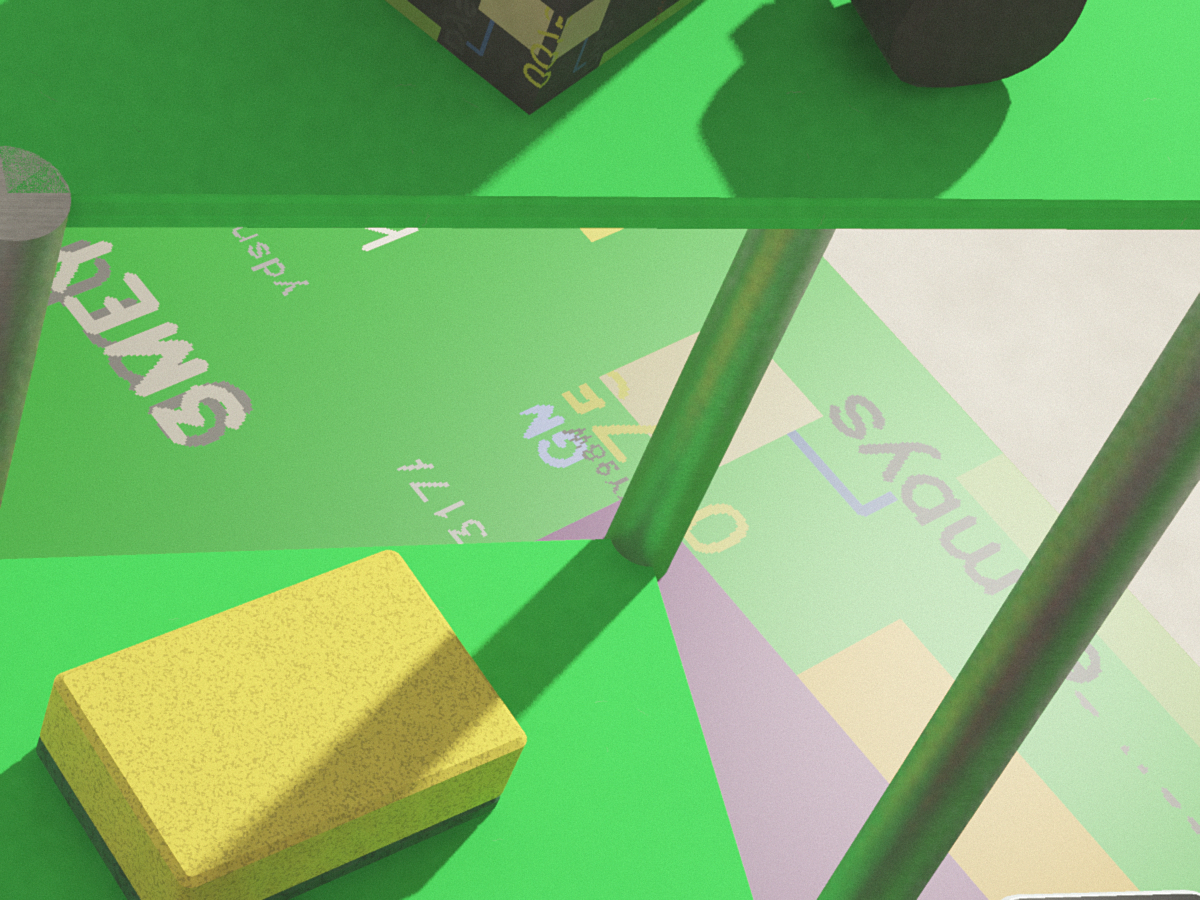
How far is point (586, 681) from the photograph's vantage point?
91.2cm

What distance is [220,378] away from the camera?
954mm

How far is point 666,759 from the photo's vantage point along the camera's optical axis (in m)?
0.903

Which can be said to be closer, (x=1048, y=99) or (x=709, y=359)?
(x=1048, y=99)

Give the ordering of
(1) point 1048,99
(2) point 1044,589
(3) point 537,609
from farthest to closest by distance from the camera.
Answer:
(3) point 537,609
(2) point 1044,589
(1) point 1048,99

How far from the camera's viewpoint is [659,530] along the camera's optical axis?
93.0 centimetres

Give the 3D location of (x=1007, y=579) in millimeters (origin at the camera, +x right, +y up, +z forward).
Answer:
(122, -39, 990)

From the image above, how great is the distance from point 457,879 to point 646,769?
68 millimetres

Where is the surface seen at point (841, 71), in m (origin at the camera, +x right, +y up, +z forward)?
(0.044, 0.070, 0.611)

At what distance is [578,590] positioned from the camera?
36.65 inches

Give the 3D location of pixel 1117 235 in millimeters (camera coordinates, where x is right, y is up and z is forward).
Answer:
(362, 150, 2321)

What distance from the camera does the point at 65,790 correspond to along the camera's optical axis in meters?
0.839

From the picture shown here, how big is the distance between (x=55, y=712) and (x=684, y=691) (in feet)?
0.601

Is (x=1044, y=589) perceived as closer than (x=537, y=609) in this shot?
Yes

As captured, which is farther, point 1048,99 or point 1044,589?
point 1044,589

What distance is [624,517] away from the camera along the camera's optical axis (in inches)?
36.84

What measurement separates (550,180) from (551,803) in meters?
0.342

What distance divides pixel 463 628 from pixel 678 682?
0.203ft

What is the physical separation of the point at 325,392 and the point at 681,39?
0.374 meters

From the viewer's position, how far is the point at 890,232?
225.9 cm

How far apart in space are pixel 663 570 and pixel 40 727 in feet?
0.629

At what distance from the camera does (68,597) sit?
2.892ft

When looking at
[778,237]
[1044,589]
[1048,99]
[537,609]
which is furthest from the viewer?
[537,609]
